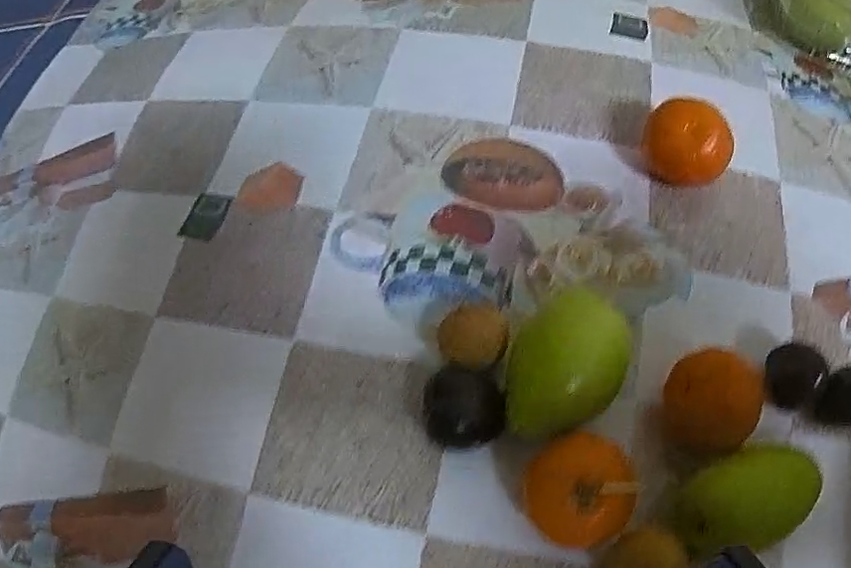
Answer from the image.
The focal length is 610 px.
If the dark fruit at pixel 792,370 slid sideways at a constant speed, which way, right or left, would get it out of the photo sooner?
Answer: right
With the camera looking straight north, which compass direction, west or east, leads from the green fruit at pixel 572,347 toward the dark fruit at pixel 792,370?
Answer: east
